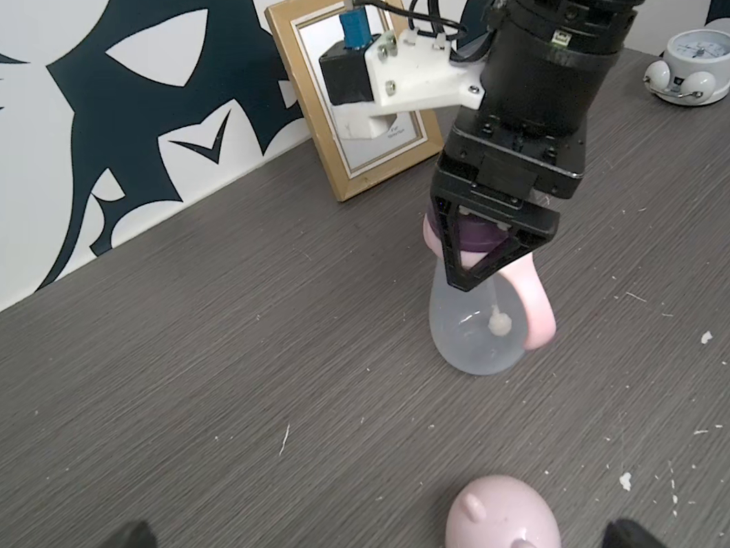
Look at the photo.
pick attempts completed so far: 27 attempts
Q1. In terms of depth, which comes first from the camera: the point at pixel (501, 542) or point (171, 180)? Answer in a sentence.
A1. Between the point at pixel (501, 542) and point (171, 180), the one that comes first in depth is the point at pixel (501, 542).

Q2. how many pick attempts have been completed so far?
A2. 27 pick attempts have been completed so far.

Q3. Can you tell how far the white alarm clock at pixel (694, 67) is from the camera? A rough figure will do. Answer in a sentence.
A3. Relative to the camera, the white alarm clock at pixel (694, 67) sits at a depth of 54 centimeters.

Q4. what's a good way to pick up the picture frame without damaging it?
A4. hold it gently by the edges

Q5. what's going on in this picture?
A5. a black robot gripper is over a clear bottle with a pink handle on a dark wood-grain surface, with a gold picture frame, a white clock and a round pink object nearby.

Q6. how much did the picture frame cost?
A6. i can't tell the frame's price from a photo.

